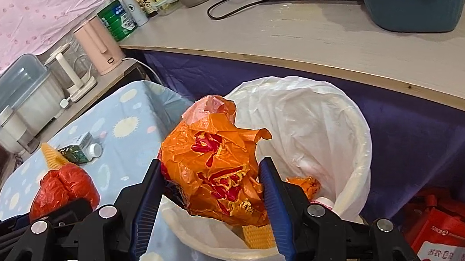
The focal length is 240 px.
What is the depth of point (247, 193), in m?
0.10
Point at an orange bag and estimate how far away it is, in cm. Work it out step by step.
Pixel: (214, 171)
Opposite edges: (160, 161), (258, 164)
Span in pixels = √((258 − 160)² + (164 − 161)²) = 98 px
Actual span ≈ 4.7 cm
Depth = focal length × actual span ÷ span in pixels = 240 × 4.7 ÷ 98 = 11.5 cm
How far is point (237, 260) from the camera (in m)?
0.18
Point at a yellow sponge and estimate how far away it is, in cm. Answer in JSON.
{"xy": [258, 235], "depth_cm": 33.9}
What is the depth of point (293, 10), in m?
0.47
